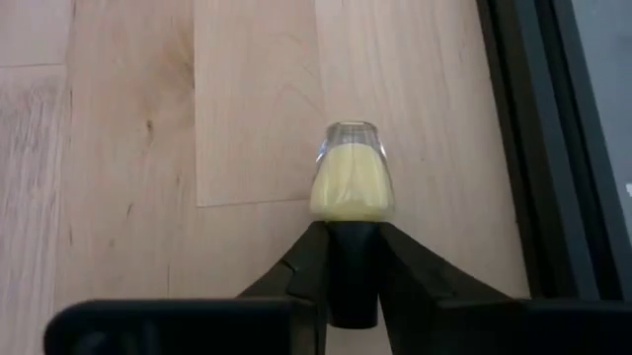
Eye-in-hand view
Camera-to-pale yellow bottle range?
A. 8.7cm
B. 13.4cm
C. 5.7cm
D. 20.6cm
A.

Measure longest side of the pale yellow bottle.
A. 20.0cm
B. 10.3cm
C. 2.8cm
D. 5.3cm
C.

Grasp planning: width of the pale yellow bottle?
1.9cm

